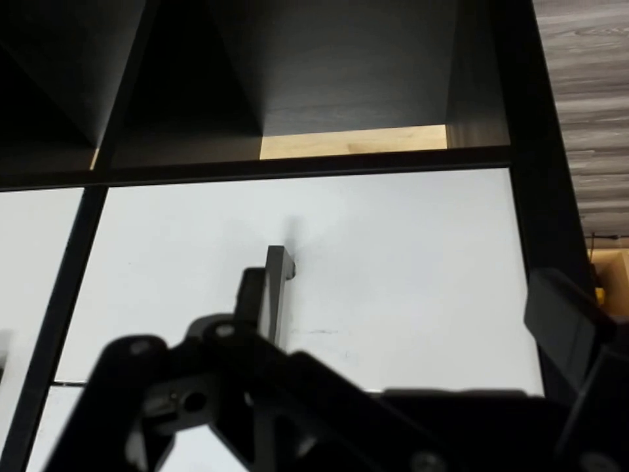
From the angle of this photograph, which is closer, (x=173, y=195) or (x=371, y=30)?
(x=173, y=195)

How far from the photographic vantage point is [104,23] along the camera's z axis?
70.2 cm

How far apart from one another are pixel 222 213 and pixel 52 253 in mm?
145

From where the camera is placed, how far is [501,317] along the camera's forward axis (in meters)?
0.306

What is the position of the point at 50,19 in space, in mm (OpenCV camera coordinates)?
(-384, -315, 698)

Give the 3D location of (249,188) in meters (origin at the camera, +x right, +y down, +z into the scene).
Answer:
(-0.052, -0.038, 0.388)

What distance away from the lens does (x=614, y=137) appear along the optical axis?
2335 mm

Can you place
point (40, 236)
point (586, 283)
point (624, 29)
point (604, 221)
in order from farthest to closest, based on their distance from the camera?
point (604, 221)
point (624, 29)
point (40, 236)
point (586, 283)

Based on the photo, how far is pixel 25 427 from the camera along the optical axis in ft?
1.070

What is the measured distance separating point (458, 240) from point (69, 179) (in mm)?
334

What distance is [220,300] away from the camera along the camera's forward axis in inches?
13.68

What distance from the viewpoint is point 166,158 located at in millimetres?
531

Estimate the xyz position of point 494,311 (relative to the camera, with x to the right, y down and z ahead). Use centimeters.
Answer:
(11.5, 4.9, 30.9)

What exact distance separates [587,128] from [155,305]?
245.3cm

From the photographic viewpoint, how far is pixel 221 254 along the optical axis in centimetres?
36.5

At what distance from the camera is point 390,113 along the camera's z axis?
0.845 metres

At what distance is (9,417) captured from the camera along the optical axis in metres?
0.332

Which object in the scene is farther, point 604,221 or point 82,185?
point 604,221

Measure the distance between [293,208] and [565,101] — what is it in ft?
7.142

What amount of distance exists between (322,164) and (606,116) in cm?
230.8

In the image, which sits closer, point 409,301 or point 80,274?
point 409,301

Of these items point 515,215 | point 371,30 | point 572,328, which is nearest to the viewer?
point 572,328

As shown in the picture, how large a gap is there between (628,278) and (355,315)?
10.613 feet
